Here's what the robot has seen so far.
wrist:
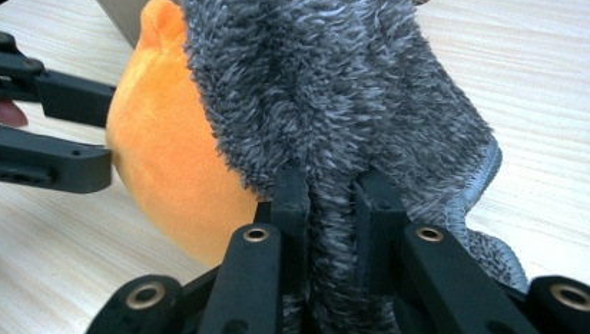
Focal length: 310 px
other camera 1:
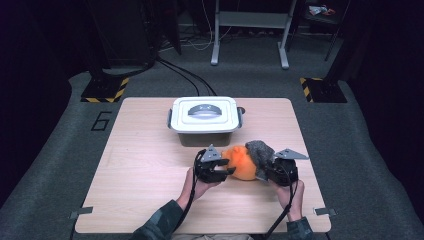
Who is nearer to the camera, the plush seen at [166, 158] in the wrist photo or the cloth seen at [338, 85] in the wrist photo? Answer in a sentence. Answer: Pretty sure it's the cloth.
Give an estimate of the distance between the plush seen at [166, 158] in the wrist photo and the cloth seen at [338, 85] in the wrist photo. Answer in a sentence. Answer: My estimate is 0.066 m.
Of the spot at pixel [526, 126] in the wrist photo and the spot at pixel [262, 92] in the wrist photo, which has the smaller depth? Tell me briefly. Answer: Closer: the spot at pixel [262, 92] in the wrist photo
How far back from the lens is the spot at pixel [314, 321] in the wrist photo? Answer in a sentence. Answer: That's 0.086 m.
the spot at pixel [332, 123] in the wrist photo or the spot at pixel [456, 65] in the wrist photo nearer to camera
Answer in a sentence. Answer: The nearer one is the spot at pixel [332, 123] in the wrist photo.
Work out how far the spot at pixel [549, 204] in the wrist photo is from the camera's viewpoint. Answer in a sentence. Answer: It's roughly 0.193 m from the lens.
